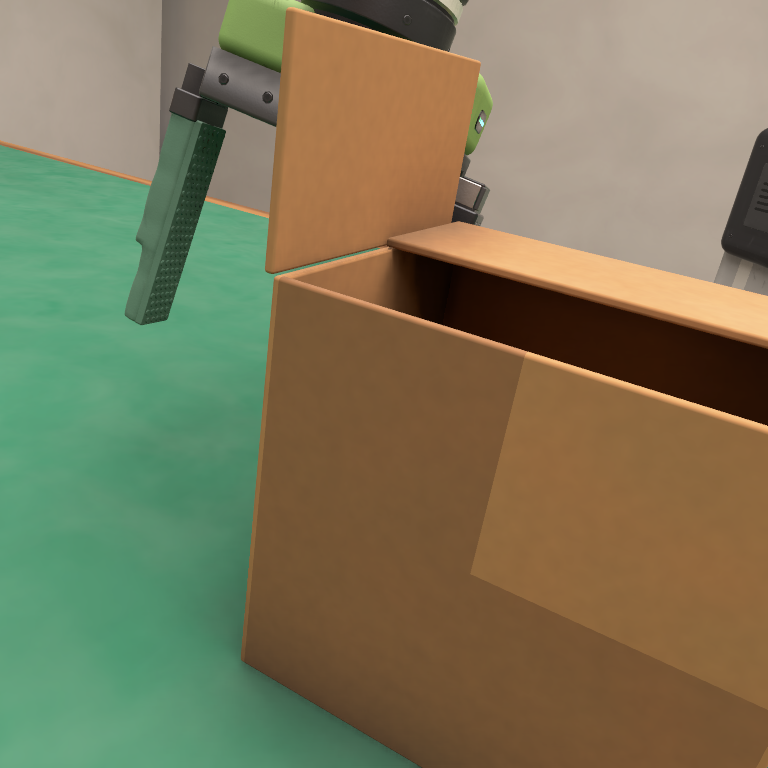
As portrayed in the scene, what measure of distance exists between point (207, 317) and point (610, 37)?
193.0 cm

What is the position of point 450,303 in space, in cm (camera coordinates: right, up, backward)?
(2.7, 3.3, -28.0)

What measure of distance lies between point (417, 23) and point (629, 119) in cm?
201.2

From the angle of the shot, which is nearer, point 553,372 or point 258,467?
point 553,372

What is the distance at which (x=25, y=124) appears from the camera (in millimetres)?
2276

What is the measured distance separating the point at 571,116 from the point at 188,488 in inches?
82.66

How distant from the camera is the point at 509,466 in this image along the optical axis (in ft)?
0.51

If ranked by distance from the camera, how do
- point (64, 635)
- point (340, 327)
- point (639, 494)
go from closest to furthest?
point (639, 494) → point (340, 327) → point (64, 635)

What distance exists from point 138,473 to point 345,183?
0.19 m

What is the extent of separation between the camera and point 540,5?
2.05 meters

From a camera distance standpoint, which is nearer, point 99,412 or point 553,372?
point 553,372

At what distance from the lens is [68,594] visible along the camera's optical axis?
9.42 inches

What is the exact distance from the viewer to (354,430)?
174 millimetres

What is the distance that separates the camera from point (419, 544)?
0.574ft

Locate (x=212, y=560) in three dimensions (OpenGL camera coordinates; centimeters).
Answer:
(-6.7, -6.9, -26.7)

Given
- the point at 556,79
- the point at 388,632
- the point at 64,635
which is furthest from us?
the point at 556,79

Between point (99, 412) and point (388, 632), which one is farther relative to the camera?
point (99, 412)

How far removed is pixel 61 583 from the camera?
0.24 metres

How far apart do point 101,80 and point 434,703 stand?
9.094 feet

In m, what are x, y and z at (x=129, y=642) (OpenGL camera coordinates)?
(-0.083, -0.084, -0.224)

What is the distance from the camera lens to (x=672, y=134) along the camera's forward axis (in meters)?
1.99

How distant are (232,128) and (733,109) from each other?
5.828 feet

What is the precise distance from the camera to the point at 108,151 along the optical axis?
2594 millimetres
